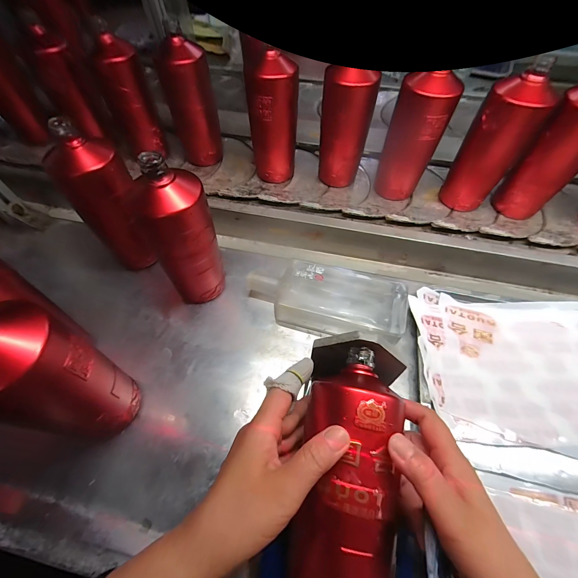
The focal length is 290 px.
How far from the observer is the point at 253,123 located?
0.495 metres

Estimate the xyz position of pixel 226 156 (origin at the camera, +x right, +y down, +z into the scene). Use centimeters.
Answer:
(-13.5, -28.7, 61.9)

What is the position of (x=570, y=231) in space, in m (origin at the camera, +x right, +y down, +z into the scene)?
(0.491, -0.100, 0.498)

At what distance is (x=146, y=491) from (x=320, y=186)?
0.535 m

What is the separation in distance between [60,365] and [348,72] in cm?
50.6

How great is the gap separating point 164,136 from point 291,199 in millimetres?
303

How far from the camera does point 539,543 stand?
0.918ft

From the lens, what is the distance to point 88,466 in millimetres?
315

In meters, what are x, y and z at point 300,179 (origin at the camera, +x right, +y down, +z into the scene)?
(0.023, -0.221, 0.578)

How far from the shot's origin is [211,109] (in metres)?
0.540

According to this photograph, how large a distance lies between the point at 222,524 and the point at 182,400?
0.203m

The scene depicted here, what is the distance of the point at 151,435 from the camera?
334 mm

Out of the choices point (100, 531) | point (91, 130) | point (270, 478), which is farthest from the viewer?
point (91, 130)

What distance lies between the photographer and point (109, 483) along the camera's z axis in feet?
1.011

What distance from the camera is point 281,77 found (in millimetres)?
437

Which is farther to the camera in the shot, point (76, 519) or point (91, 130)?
point (91, 130)

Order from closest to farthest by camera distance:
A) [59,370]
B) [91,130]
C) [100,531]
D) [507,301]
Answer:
[59,370] < [100,531] < [507,301] < [91,130]

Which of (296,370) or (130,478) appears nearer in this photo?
(296,370)

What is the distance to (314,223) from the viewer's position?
1.600 feet

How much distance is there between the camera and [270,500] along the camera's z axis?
0.183 metres

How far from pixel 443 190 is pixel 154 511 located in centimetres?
63.5

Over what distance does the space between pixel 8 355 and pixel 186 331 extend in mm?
218
